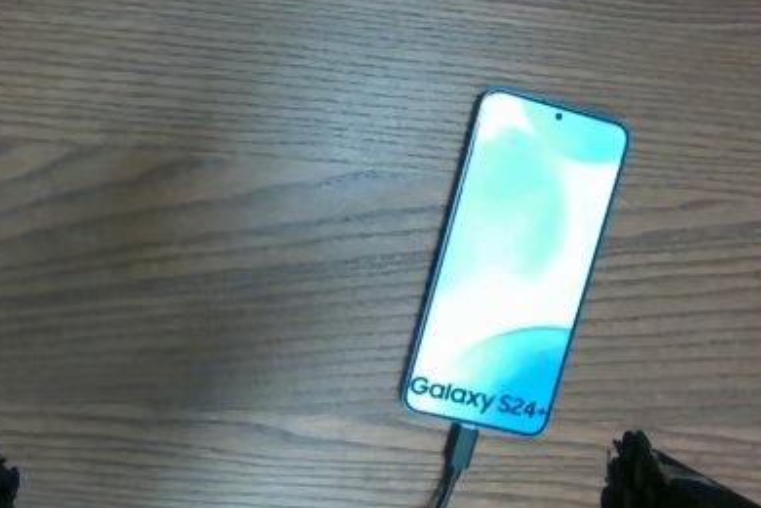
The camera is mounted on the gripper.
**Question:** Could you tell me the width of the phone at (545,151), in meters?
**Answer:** Best guess: 0.075 meters.

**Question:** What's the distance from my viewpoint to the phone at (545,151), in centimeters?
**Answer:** Its depth is about 29.8 centimeters.

